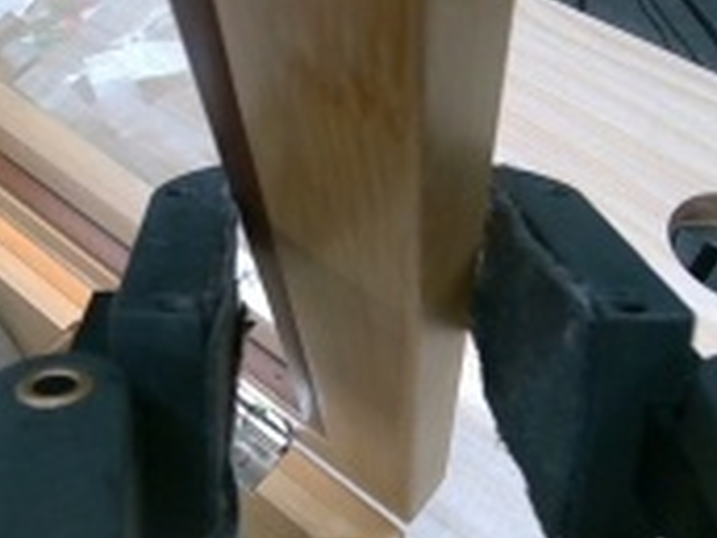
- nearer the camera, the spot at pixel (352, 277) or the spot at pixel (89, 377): The spot at pixel (89, 377).
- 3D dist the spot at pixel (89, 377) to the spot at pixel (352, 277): 0.033 m.
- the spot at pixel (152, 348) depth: 0.071 m.
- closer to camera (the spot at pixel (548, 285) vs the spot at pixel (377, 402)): The spot at pixel (548, 285).
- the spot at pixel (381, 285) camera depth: 0.091 m.
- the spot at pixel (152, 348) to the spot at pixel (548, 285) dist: 0.035 m.
